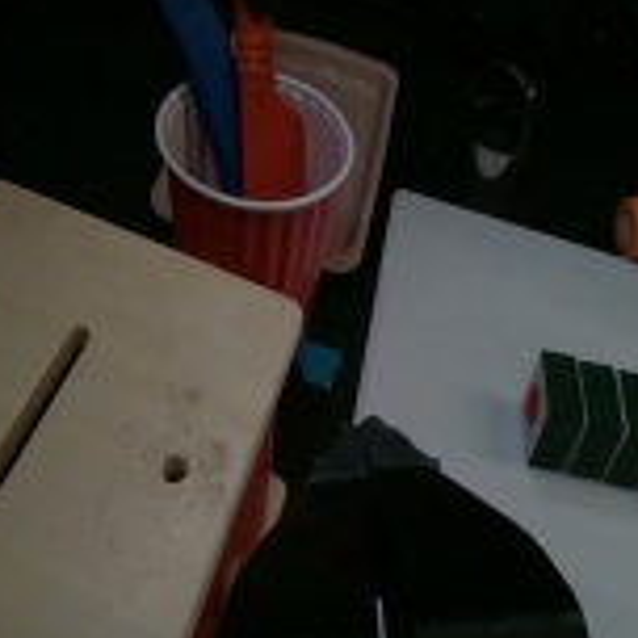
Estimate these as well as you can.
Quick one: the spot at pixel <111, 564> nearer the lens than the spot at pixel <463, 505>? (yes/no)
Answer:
no
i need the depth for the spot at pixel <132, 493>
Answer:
20.1 cm, roughly.
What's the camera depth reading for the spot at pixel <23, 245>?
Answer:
25.4 cm, roughly.
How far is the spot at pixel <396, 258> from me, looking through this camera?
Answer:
It's 47.2 cm away.
